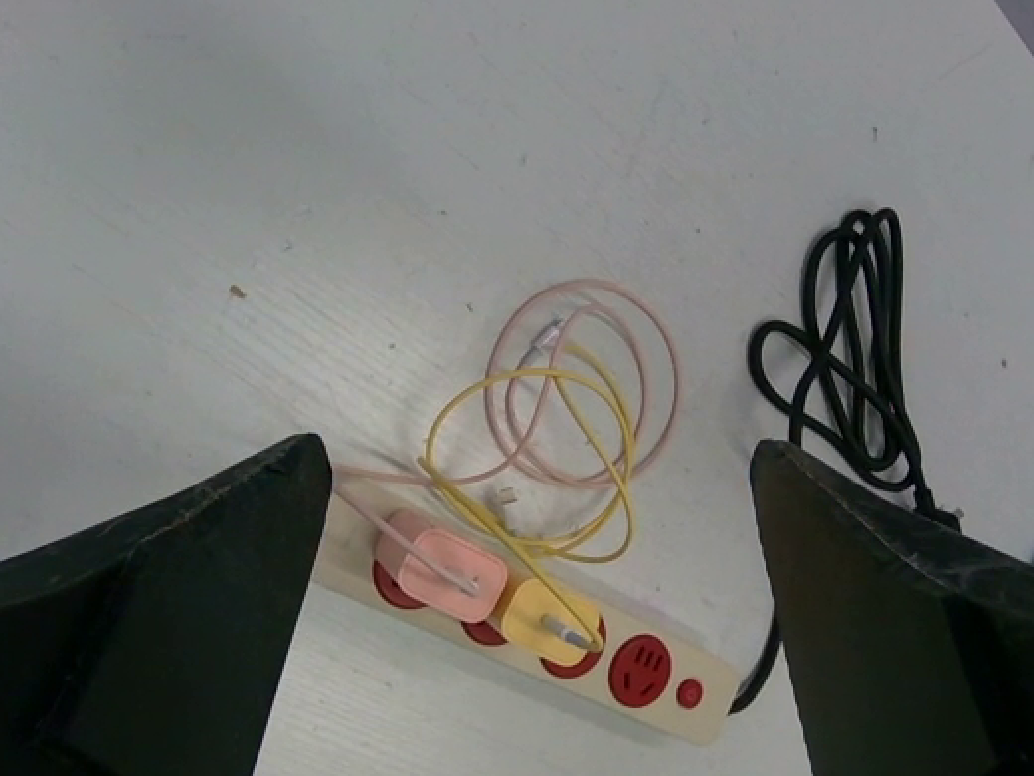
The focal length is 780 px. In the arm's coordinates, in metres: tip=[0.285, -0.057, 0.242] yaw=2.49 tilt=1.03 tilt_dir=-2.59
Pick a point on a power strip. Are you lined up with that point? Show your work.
Power strip: pixel (649, 675)
Where the gripper would land if lowered vertically: (294, 426)
Gap right in the picture ≈ 0.168 m
Gap up in the picture ≈ -0.127 m
Picture right, in the arm's axes = (cos(yaw), sin(yaw)) = (cos(2.49), sin(2.49)) = (-0.795, 0.606)
Picture up, in the arm's axes = (-sin(yaw), cos(yaw)) = (-0.606, -0.795)
Move = gap right * picture right + gap up * picture up = 0.168 * (-0.795, 0.606) + (-0.127) * (-0.606, -0.795) = (-0.057, 0.203) m
Target = tip + move = (0.285, -0.057) + (-0.057, 0.203) = (0.228, 0.146) m
Distance to move = sqrt((-0.057)^2 + 0.203^2) = 0.211 m
Lined up (within 0.02 m)? 0.211 >= 0.02, so no
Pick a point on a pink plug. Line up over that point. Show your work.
Pink plug: pixel (468, 589)
Where the gripper would land if lowered vertically: (294, 426)
Gap right in the picture ≈ 0.051 m
Gap up in the picture ≈ -0.062 m
Picture right, in the arm's axes = (cos(yaw), sin(yaw)) = (cos(2.49), sin(2.49)) = (-0.795, 0.606)
Picture up, in the arm's axes = (-sin(yaw), cos(yaw)) = (-0.606, -0.795)
Move = gap right * picture right + gap up * picture up = 0.051 * (-0.795, 0.606) + (-0.062) * (-0.606, -0.795) = (-0.003, 0.080) m
Target = tip + move = (0.285, -0.057) + (-0.003, 0.080) = (0.282, 0.023) m
Distance to move = sqrt((-0.003)^2 + 0.080^2) = 0.080 m
Lined up before moving (within 0.02 m)? 0.080 >= 0.02, so no
